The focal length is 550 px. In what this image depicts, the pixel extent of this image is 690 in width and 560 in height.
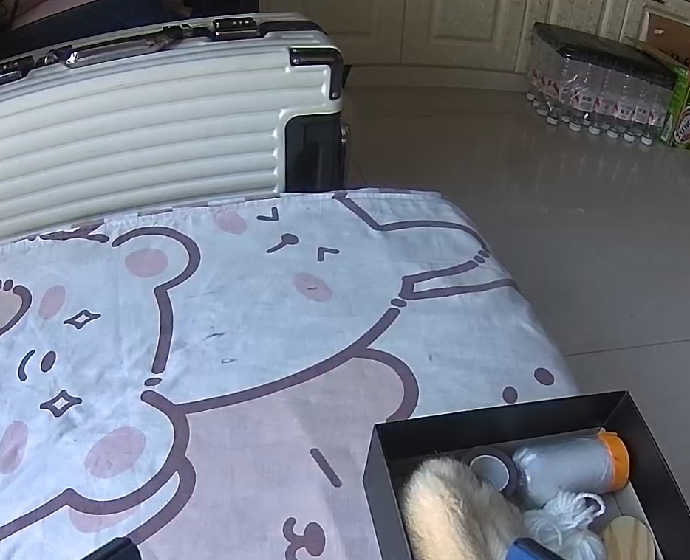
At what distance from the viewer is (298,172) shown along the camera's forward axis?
21.64 inches

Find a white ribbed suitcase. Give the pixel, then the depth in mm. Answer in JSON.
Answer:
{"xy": [118, 121], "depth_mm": 472}

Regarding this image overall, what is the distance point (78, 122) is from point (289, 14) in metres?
0.275

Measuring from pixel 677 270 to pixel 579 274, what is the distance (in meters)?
0.221

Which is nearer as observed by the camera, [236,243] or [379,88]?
[236,243]

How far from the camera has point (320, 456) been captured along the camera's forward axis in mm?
336

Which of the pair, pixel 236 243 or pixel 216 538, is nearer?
pixel 216 538

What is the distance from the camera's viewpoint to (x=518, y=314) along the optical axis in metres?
0.451

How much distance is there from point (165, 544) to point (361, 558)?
4.52 inches

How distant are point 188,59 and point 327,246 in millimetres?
215

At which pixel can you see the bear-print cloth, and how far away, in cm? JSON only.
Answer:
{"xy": [148, 350], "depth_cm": 40.2}

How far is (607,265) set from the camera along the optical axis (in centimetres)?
81.2

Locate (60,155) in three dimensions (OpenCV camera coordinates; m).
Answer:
(-0.259, -0.133, 0.472)

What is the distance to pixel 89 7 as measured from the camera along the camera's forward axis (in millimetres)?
551

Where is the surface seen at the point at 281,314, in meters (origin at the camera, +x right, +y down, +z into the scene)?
(-0.049, 0.027, 0.433)

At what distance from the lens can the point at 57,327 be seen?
0.420m

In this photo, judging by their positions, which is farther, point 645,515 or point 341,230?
point 341,230

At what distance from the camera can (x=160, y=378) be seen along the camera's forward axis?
38.1cm

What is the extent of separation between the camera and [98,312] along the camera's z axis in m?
0.432

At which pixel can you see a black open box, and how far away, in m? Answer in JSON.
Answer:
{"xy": [651, 462], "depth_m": 0.308}

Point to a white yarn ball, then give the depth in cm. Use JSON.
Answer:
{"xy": [565, 527], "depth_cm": 29.2}
